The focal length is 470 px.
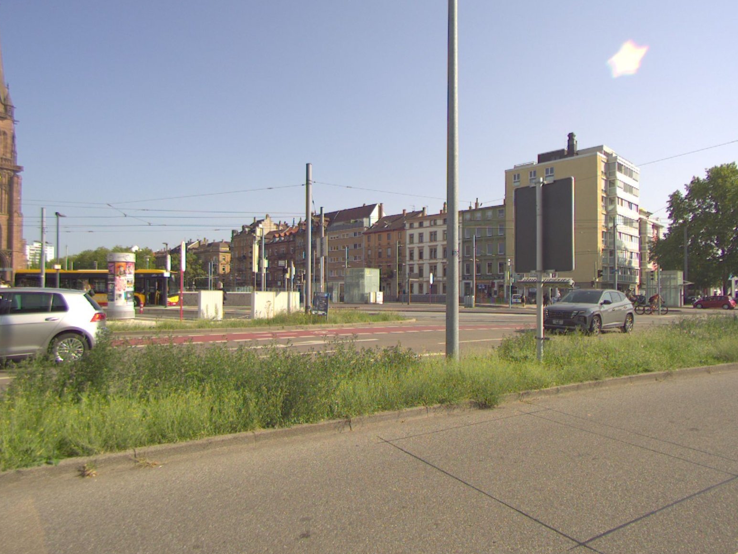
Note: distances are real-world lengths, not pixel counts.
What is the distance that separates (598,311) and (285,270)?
22.7 m

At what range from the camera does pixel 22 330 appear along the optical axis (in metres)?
8.35

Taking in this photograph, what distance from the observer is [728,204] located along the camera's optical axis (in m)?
66.6

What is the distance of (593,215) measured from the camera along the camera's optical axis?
245 ft

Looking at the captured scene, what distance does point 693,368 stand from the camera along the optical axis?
28.0 feet

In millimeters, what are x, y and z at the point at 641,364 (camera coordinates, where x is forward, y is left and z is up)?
(7987, -4549, -1413)

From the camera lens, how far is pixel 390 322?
18964mm

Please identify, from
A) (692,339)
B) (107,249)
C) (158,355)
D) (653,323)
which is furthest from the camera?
(107,249)

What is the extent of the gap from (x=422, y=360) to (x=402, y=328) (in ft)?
33.3

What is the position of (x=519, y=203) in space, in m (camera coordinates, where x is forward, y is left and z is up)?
(9.05, -2.86, 1.35)

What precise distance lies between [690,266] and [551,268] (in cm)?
7850

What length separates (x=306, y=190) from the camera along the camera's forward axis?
22108 millimetres

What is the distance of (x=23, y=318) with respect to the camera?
838 centimetres

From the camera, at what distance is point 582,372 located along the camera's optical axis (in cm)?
700

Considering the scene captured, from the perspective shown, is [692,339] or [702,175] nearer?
[692,339]

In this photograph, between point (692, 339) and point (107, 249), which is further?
point (107, 249)

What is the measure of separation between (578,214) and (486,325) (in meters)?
65.4

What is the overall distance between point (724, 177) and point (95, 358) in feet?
277

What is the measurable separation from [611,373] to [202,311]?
14.0m

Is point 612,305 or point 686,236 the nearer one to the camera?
point 612,305

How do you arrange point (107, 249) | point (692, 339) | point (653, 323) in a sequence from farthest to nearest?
point (107, 249)
point (653, 323)
point (692, 339)

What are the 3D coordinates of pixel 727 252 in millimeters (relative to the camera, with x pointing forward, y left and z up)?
(69010, -51333, 3322)

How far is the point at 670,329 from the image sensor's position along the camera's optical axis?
13280 mm
